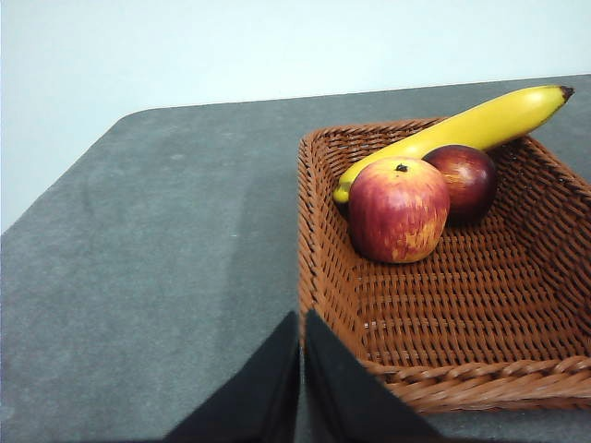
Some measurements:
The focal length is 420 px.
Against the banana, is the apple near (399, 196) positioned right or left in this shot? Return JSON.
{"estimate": "left"}
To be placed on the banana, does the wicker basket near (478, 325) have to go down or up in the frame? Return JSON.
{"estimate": "up"}
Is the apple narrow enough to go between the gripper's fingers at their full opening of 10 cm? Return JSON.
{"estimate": true}
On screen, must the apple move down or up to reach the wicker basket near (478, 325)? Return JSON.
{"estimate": "down"}
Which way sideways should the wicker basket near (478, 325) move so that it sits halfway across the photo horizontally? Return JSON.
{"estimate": "left"}
